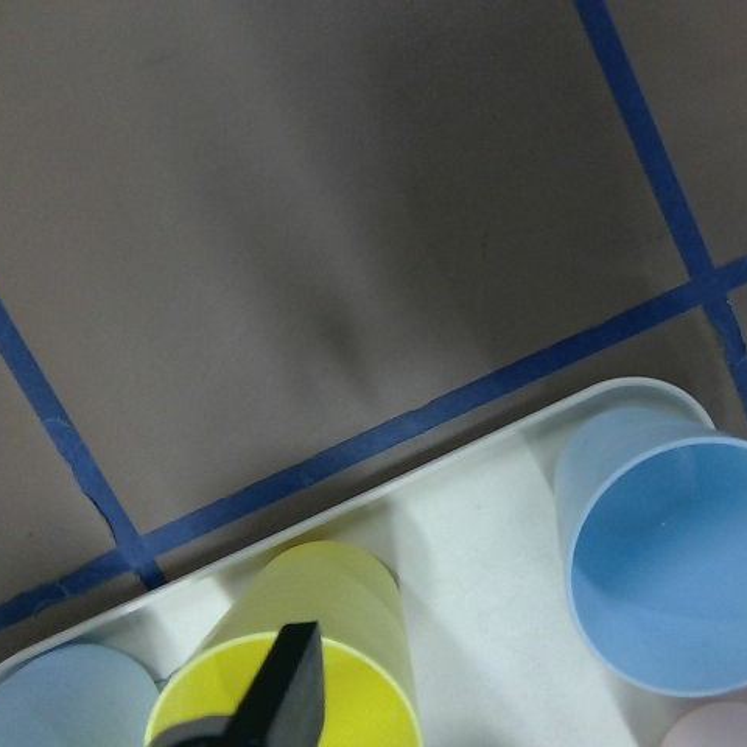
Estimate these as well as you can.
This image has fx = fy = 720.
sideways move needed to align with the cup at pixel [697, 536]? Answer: right 2.6 inches
